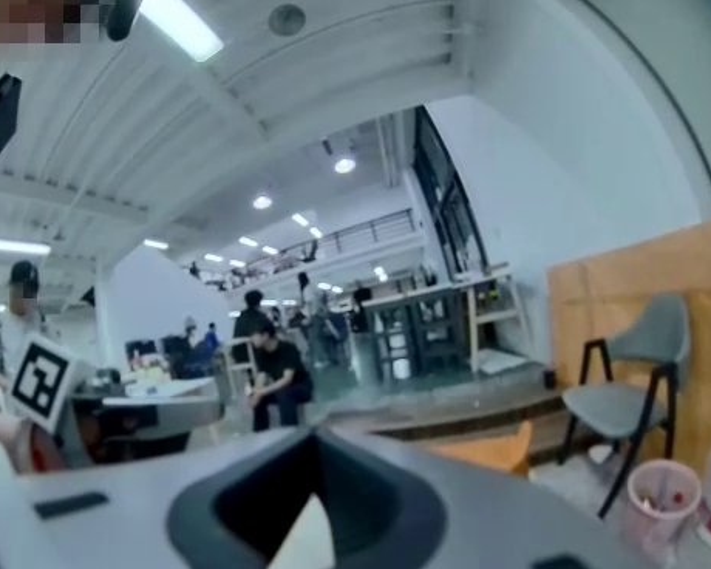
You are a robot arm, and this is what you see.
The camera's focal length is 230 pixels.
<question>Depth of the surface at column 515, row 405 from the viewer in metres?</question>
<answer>1.23 m</answer>
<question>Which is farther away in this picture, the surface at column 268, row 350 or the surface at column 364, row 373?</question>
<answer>the surface at column 364, row 373</answer>
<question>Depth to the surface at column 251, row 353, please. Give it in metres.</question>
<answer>2.19 m</answer>
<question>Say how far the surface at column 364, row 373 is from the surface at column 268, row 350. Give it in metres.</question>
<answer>1.22 m</answer>
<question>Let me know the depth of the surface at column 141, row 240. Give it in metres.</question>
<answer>2.34 m</answer>
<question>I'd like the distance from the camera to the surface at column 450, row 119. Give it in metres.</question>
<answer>2.48 m</answer>
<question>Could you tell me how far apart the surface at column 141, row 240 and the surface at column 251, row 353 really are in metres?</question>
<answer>2.24 m</answer>
